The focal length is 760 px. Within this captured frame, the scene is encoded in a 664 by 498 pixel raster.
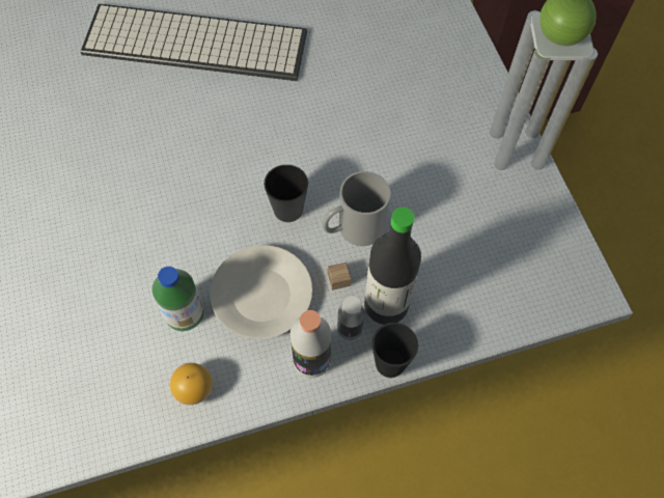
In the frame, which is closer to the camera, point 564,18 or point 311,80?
point 564,18

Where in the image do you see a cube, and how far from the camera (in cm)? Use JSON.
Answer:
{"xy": [338, 276], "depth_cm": 126.6}

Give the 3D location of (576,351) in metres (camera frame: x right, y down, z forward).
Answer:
(0.725, 0.303, 2.225)

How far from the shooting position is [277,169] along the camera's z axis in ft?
4.261

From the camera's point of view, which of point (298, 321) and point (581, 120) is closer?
point (298, 321)

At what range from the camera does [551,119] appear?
1285mm

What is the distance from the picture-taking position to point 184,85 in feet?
4.874

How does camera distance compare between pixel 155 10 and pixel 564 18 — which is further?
pixel 155 10

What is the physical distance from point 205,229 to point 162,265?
0.322ft

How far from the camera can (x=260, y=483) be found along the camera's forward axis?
2046 millimetres

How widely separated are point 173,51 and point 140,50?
0.065 meters

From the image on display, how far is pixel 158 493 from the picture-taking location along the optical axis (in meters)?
2.033

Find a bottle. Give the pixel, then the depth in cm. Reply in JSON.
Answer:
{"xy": [177, 299], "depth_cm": 115.7}

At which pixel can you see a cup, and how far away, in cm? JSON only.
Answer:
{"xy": [286, 188], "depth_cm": 134.7}

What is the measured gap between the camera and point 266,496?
2.031 m

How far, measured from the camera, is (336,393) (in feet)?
3.965

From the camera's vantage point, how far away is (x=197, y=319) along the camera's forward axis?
1.243 m

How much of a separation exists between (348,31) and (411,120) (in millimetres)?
254

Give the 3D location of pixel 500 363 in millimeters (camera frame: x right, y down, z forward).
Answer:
(495, 336, 2205)

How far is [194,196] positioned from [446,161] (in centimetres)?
47.0
